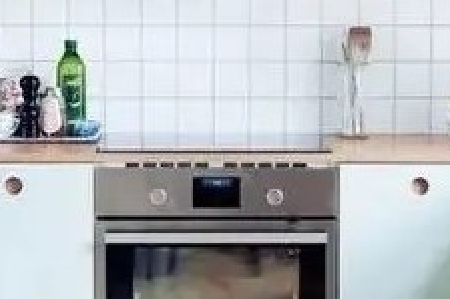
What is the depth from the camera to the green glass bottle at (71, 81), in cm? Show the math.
Edge pixels: (71, 39), (71, 134)
Actual size across the line of sight ≈ 24.7 cm
Size in the image = 134 − 39 = 95 px
Focal length ≈ 1710 px
Distance from the camera = focal length × actual size ÷ size in the image = 1710 × 24.7 ÷ 95 = 444.6 cm
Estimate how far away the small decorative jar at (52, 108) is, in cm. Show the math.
Edge pixels: (52, 86), (52, 138)
Actual size across the line of sight ≈ 13.2 cm
Size in the image = 138 − 86 = 52 px
Distance from the camera = focal length × actual size ÷ size in the image = 1710 × 13.2 ÷ 52 = 434.1 cm
